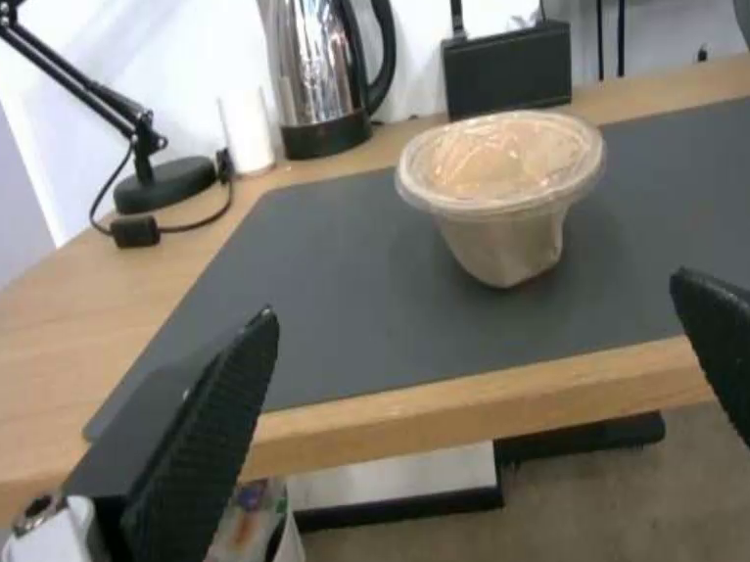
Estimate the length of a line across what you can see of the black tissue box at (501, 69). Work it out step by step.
Actual span ≈ 19.5 cm
Opposite edges: (445, 78), (570, 60)
Span in the image = sqrt((570 - 445)^2 + (78 - 60)^2) = 126 px
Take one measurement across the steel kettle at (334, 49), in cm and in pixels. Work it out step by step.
Actual span ≈ 19.6 cm
Opposite edges: (269, 55), (394, 44)
Span in the image = sqrt((394 - 269)^2 + (55 - 44)^2) = 125 px
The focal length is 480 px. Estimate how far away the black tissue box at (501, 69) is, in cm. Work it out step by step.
Distance = focal length * actual span / span in the image = 480 * 19.5 / 126 = 74.3 cm
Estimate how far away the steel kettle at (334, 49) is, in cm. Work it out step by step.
Distance = focal length * actual span / span in the image = 480 * 19.6 / 125 = 75.3 cm
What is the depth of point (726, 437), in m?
1.331
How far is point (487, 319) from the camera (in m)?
0.313
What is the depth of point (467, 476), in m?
1.280
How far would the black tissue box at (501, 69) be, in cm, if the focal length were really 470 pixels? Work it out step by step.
Distance = focal length * actual span / span in the image = 470 * 19.5 / 126 = 72.7 cm
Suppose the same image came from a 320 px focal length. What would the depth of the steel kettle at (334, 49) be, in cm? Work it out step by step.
Distance = focal length * actual span / span in the image = 320 * 19.6 / 125 = 50.2 cm
